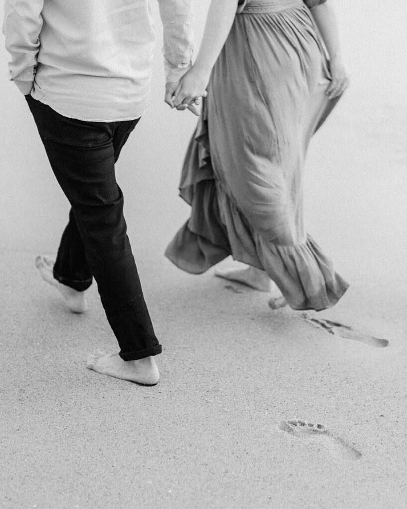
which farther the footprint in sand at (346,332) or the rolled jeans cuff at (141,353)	The footprint in sand
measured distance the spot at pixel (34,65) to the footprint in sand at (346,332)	4.7 feet
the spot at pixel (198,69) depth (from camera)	8.9 feet
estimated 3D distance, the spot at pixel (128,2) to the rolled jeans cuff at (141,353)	3.2 feet
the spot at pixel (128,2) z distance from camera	7.7 feet
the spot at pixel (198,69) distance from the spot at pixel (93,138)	1.5 feet
